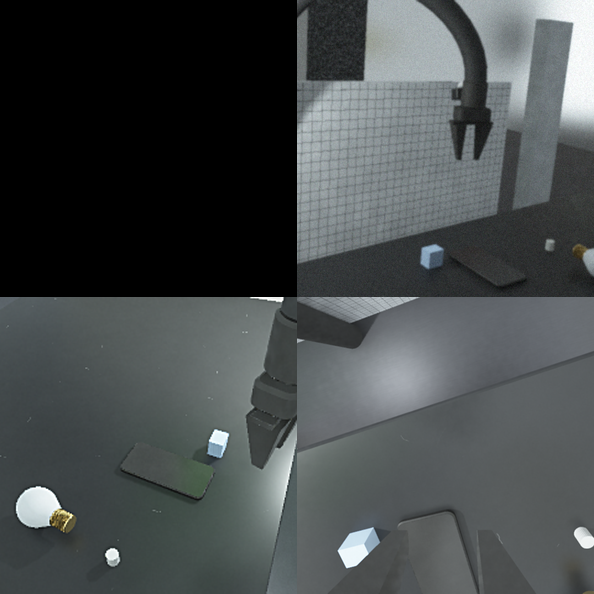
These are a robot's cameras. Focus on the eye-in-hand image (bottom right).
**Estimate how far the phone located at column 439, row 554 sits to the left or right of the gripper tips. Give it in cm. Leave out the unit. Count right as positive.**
-1.8

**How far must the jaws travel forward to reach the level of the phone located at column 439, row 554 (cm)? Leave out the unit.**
14.9

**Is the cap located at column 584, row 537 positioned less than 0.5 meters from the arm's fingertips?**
Yep.

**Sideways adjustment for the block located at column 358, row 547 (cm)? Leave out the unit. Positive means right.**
-10.2

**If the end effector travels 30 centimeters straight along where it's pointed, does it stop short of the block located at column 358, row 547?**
Nope.

